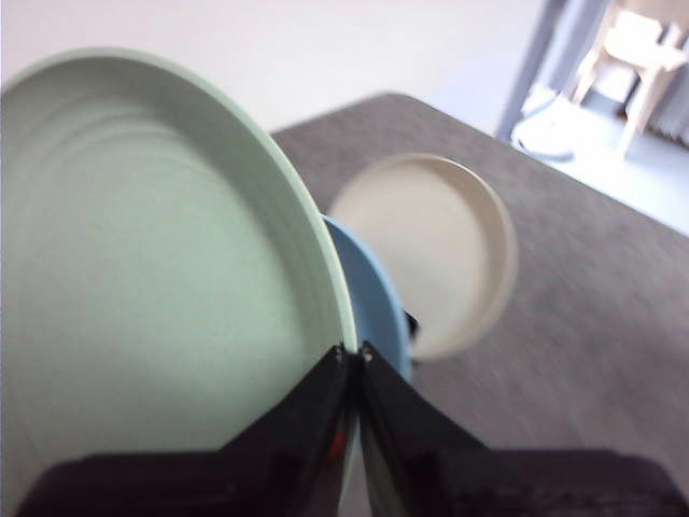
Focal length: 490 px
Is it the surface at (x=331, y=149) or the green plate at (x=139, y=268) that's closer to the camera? The green plate at (x=139, y=268).
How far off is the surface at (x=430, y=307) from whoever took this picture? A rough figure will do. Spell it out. Four hundred eighty-nine millimetres.
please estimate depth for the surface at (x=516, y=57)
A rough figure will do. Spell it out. One thousand four hundred four millimetres.
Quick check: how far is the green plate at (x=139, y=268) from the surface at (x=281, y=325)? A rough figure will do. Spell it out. Fifty-five millimetres.
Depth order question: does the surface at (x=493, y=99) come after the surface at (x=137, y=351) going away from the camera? Yes.
